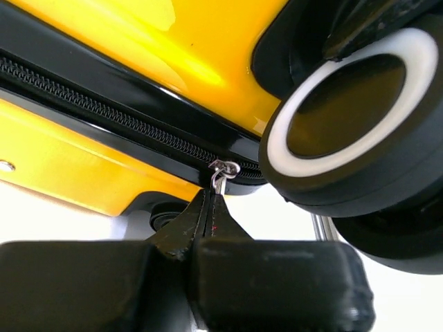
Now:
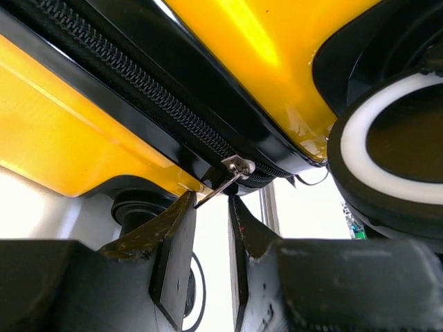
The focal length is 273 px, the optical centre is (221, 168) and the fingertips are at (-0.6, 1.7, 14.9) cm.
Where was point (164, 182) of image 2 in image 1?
[176, 192]
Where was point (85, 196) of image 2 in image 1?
[125, 213]
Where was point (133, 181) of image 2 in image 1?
[154, 196]
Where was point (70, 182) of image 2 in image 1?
[110, 204]
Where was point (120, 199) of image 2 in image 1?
[154, 212]
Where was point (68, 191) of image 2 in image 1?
[112, 212]
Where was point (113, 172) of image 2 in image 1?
[136, 191]
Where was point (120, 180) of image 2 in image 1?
[144, 196]
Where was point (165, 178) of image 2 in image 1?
[175, 189]
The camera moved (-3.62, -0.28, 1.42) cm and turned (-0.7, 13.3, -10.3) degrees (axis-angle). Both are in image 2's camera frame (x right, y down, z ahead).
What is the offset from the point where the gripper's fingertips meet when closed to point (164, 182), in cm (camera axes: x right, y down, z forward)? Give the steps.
Match in image 1: (176, 192)
Lens distortion: small
Corrected for the turn = (176, 192) rotated by (0.7, -13.3, 10.3) degrees = (104, 175)
Parallax in x = 104 - 164 = -60 px
Pixels from centre = 104 - 221 = -117 px
Depth = (focal length · move right - pixels from centre · move ahead) / parallax = (273 · (-3.62) - (-117) · 1.42) / (-60) = (-988.26 - (-166.14)) / (-60) = -822.12 / (-60) = 13.7 cm
Right of the camera = (x - centre x) · depth / focal length = (164 - 221) · 13.7 / 273 = -2.9 cm
Down from the camera = (y - centre y) · depth / focal length = (182 - 168) · 13.7 / 273 = 0.7 cm
Offset = (right, down, depth) - fingertips = (-2.9, 0.7, 13.7) - (-0.6, 1.7, 14.9) = (-2.3, -1.0, -1.2) cm
Between the fingers? maybe
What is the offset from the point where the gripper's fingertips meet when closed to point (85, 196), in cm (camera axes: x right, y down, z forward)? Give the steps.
Match in image 1: (125, 213)
Lens distortion: small
Corrected for the turn = (125, 213) rotated by (0.7, -13.3, 10.3) degrees = (39, 189)
Parallax in x = 39 - 85 = -46 px
Pixels from centre = 39 - 221 = -182 px
Depth = (focal length · move right - pixels from centre · move ahead) / parallax = (273 · (-3.62) - (-182) · 1.42) / (-46) = (-988.26 - (-258.44)) / (-46) = -729.82 / (-46) = 15.9 cm
Right of the camera = (x - centre x) · depth / focal length = (85 - 221) · 15.9 / 273 = -7.9 cm
Down from the camera = (y - centre y) · depth / focal length = (196 - 168) · 15.9 / 273 = 1.6 cm
Offset = (right, down, depth) - fingertips = (-7.9, 1.6, 15.9) - (-0.6, 1.7, 14.9) = (-7.3, -0.1, 1.0) cm
Between the fingers? no
